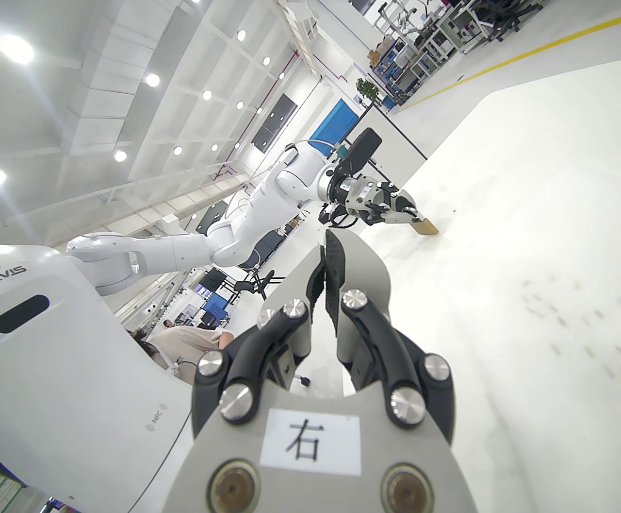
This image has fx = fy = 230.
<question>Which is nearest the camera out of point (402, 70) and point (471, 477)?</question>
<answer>point (471, 477)</answer>
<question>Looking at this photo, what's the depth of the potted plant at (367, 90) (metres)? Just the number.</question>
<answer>4.99</answer>
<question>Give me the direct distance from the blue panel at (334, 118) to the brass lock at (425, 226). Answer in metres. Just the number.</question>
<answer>2.55</answer>
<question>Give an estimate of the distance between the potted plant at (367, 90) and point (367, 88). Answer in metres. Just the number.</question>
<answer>0.04</answer>
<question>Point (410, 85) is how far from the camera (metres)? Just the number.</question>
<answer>4.92</answer>
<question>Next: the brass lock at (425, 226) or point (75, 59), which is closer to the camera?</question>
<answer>brass lock at (425, 226)</answer>
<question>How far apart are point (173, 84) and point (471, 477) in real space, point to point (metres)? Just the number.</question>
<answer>4.67</answer>
